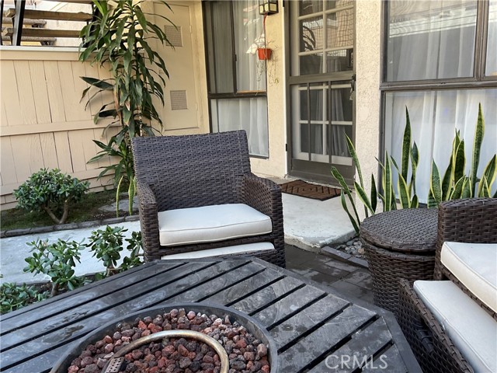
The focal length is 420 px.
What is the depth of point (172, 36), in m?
5.401
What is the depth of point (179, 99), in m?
5.578
